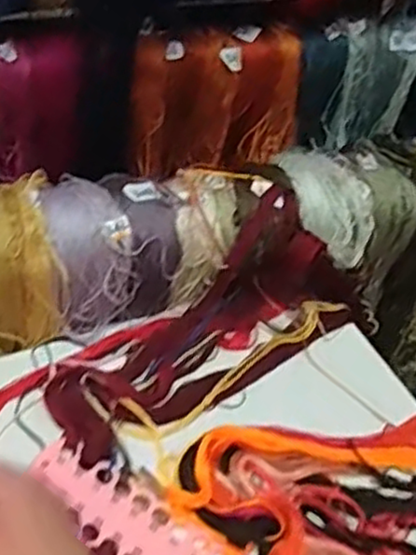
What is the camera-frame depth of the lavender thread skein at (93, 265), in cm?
59.2
